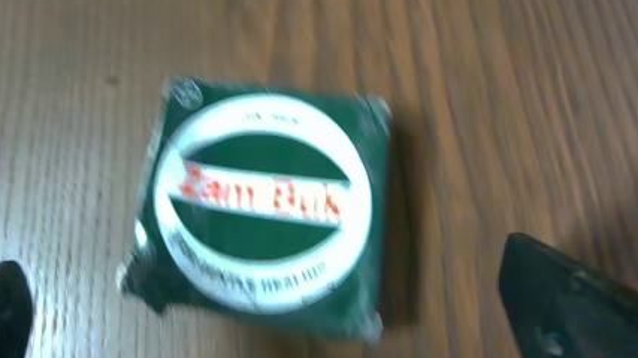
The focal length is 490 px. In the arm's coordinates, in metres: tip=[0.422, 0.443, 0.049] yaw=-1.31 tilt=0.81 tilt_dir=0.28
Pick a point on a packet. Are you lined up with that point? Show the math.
Packet: pixel (262, 208)
Spot straight below the gripper: (251, 296)
Offset right in the picture ≈ 0.003 m
Offset up in the picture ≈ 0.021 m
Picture right, in the arm's axes = (cos(yaw), sin(yaw)) = (cos(-1.31), sin(-1.31)) = (0.258, -0.966)
Picture up, in the arm's axes = (-sin(yaw), cos(yaw)) = (0.966, 0.258)
Move = offset right · picture right + offset up · picture up = 0.003 · (0.258, -0.966) + 0.021 · (0.966, 0.258) = (0.021, 0.003) m
Goal = tip + move = (0.422, 0.443) + (0.021, 0.003) = (0.443, 0.446) m
Length of the move = √(0.021² + 0.003²) = 0.021 m
Lined up (within 0.02 m)? 0.021 ≥ 0.02, so no
